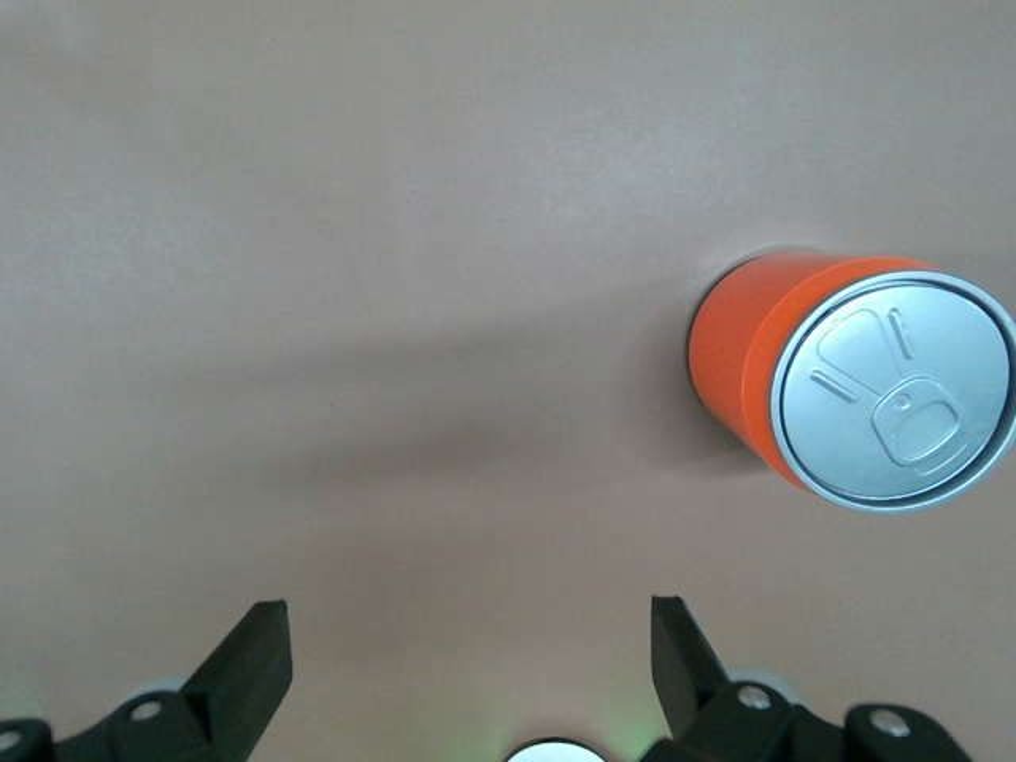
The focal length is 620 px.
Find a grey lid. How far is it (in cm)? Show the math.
Pixel: (894, 413)
Edge pixels: (892, 273), (892, 510)
Size in pixels = 510 − 273 = 237 px
Physical size ≈ 16.0 cm
Distance = focal length × physical size / size in pixels = 620 × 16.0 / 237 = 41.9 cm
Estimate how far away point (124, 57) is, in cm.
56.8
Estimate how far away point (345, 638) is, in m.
0.705
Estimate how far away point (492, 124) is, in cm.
56.7
